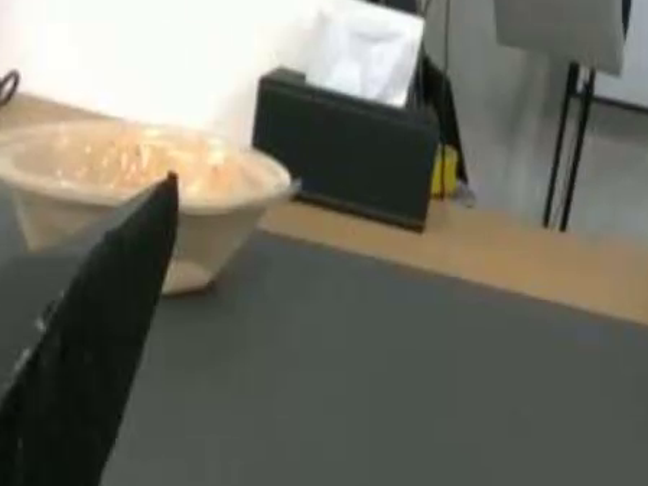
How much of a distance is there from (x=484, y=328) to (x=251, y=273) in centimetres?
18.8

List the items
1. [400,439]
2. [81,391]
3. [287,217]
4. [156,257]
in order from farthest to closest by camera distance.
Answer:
1. [287,217]
2. [400,439]
3. [156,257]
4. [81,391]

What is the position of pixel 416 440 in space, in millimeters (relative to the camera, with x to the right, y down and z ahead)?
(54, 85, 400)

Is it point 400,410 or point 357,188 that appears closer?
point 400,410

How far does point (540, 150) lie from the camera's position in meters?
3.06

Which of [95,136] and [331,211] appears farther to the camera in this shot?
[331,211]

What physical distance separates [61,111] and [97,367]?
34.06 inches

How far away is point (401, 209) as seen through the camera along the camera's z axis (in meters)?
0.75

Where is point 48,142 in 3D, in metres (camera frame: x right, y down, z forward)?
(-0.189, -0.052, 0.504)

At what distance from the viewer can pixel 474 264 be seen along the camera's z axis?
0.69m

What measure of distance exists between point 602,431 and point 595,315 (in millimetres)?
201

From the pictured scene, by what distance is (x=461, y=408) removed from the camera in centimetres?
44.0

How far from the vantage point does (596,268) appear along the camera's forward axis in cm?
75.3

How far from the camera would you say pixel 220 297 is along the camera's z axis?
0.52 metres

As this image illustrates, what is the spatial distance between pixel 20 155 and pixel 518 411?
347 millimetres

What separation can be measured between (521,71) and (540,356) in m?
2.65

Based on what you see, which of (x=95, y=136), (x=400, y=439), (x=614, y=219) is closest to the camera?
(x=400, y=439)

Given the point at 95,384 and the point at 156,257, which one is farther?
the point at 156,257

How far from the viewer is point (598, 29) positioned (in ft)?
5.99

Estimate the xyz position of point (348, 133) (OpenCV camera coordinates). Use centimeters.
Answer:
(2.8, -8.7, 74.5)

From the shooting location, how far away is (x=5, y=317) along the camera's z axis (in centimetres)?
9.4

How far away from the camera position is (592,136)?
2896 millimetres

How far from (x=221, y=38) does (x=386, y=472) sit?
0.62m
